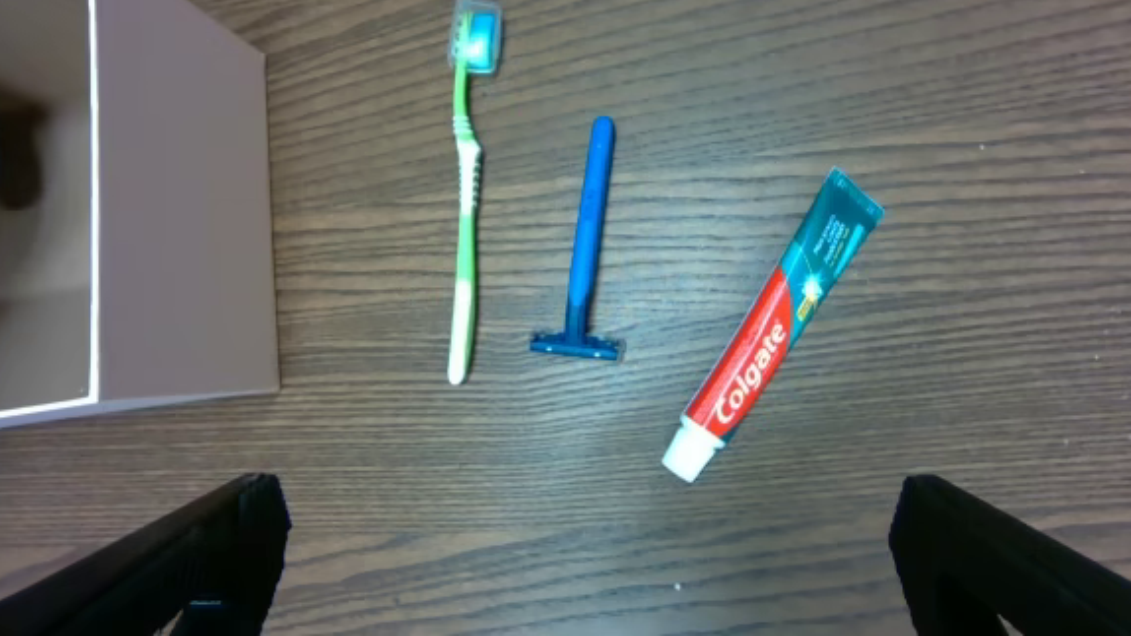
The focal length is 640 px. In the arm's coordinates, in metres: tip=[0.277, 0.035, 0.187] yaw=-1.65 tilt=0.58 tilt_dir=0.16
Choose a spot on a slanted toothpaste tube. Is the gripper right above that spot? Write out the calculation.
Slanted toothpaste tube: pixel (842, 219)
Where the gripper would land: (647, 413)
Offset right in the image ≈ 0.085 m
Offset up in the image ≈ 0.085 m
Image right, in the arm's axes = (cos(yaw), sin(yaw)) = (cos(-1.65), sin(-1.65)) = (-0.079, -0.997)
Image up, in the arm's axes = (-sin(yaw), cos(yaw)) = (0.997, -0.079)
Move = offset right · image right + offset up · image up = 0.085 · (-0.079, -0.997) + 0.085 · (0.997, -0.079) = (0.078, -0.091) m
Goal = tip + move = (0.277, 0.035) + (0.078, -0.091) = (0.355, -0.056) m
Length of the move = √(0.078² + (-0.091)²) = 0.120 m
Lined up (within 0.02 m)? 0.120 ≥ 0.02, so no
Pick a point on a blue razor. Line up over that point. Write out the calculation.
Blue razor: pixel (574, 343)
Where the gripper would land: (647, 413)
Offset right in the image ≈ -0.033 m
Offset up in the image ≈ 0.032 m
Image right, in the arm's axes = (cos(yaw), sin(yaw)) = (cos(-1.65), sin(-1.65)) = (-0.079, -0.997)
Image up, in the arm's axes = (-sin(yaw), cos(yaw)) = (0.997, -0.079)
Move = offset right · image right + offset up · image up = -0.033 · (-0.079, -0.997) + 0.032 · (0.997, -0.079) = (0.035, 0.030) m
Goal = tip + move = (0.277, 0.035) + (0.035, 0.030) = (0.312, 0.065) m
Length of the move = √(0.035² + 0.030²) = 0.046 m
Lined up before moving (within 0.02 m)? 0.046 ≥ 0.02, so no
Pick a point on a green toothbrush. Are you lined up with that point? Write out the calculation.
Green toothbrush: pixel (473, 54)
Where the gripper would land: (647, 413)
Offset right in the image ≈ -0.085 m
Offset up in the image ≈ 0.175 m
Image right, in the arm's axes = (cos(yaw), sin(yaw)) = (cos(-1.65), sin(-1.65)) = (-0.079, -0.997)
Image up, in the arm's axes = (-sin(yaw), cos(yaw)) = (0.997, -0.079)
Move = offset right · image right + offset up · image up = -0.085 · (-0.079, -0.997) + 0.175 · (0.997, -0.079) = (0.181, 0.071) m
Goal = tip + move = (0.277, 0.035) + (0.181, 0.071) = (0.458, 0.106) m
Length of the move = √(0.181² + 0.071²) = 0.194 m
Lined up (within 0.02 m)? 0.194 ≥ 0.02, so no
